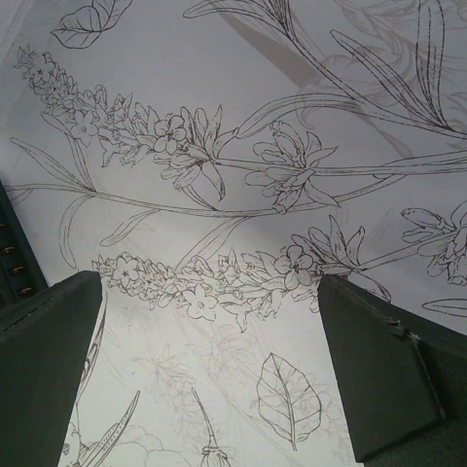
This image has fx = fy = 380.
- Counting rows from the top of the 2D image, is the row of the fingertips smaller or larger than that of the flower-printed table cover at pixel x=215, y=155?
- Larger
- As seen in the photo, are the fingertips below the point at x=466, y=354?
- Nope
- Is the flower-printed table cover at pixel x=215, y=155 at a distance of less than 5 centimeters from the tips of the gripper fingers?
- Nope
